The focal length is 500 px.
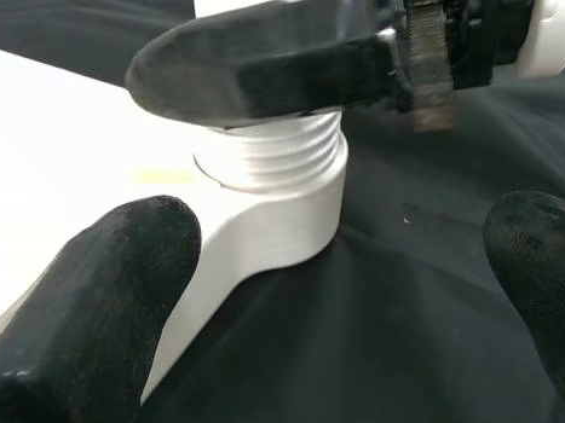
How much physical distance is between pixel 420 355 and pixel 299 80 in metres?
0.102

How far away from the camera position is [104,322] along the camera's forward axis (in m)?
0.065

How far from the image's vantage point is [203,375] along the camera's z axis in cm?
15.4

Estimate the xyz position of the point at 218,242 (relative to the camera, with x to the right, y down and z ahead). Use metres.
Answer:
(-0.020, 0.009, 0.152)

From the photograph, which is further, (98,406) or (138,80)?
(138,80)

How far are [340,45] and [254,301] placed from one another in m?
0.106

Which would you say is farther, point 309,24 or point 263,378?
point 263,378

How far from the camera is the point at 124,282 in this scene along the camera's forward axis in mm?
72

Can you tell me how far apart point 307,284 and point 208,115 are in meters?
0.087

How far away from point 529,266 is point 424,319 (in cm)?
8.6

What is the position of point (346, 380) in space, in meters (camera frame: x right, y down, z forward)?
(0.019, 0.051, 0.151)

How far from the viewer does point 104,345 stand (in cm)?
6.4

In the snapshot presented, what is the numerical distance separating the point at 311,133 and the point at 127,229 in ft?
0.243

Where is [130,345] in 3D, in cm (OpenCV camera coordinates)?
(-2.1, 1.8, 6.9)

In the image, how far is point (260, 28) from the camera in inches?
3.68

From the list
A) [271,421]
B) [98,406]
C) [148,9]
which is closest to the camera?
[98,406]

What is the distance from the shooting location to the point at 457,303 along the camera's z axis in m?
0.168

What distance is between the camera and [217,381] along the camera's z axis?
15.2 centimetres

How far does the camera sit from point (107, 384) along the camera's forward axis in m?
0.064

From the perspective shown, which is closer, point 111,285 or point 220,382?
point 111,285

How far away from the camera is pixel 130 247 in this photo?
77mm

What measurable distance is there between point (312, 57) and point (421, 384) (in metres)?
0.106

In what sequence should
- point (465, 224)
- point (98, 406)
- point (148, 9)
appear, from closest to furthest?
point (98, 406) → point (465, 224) → point (148, 9)
